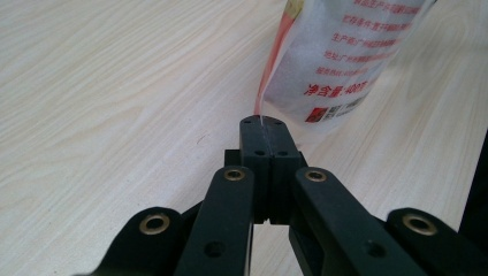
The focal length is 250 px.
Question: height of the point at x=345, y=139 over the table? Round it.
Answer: about 0cm

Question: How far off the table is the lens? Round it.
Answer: about 17cm

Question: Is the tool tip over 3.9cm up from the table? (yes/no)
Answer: yes

